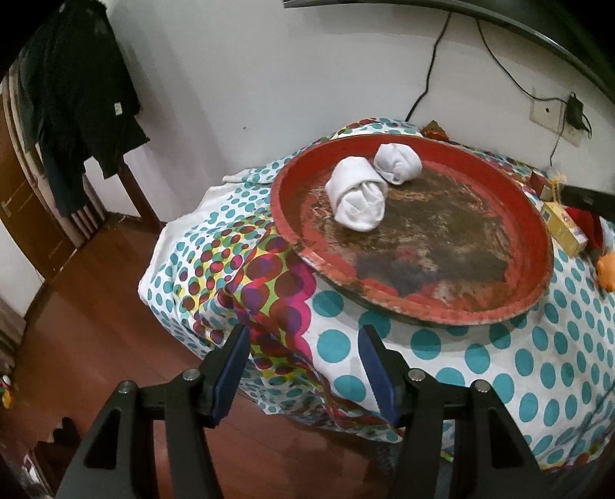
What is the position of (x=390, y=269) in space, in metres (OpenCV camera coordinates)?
(0.075, 0.004, 0.192)

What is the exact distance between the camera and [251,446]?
1.975 feet

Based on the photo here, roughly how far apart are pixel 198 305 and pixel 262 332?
0.189 meters

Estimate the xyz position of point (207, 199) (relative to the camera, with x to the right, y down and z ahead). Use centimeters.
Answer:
(-26.1, -17.7, 58.6)

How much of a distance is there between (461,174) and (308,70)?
40.7cm

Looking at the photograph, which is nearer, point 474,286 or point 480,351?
point 480,351

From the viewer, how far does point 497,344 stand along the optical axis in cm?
13.0

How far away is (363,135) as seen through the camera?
12.54 inches

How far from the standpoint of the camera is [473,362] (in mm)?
127

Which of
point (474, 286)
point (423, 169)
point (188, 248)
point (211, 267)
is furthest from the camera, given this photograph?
point (188, 248)

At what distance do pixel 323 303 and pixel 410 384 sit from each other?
11.6 centimetres

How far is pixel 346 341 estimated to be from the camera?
158 millimetres

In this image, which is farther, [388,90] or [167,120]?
[167,120]

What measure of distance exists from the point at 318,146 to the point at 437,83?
330mm

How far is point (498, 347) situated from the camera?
0.420ft

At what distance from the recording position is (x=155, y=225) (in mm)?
869

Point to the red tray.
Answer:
[441, 307]

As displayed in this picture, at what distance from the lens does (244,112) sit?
1.827 feet
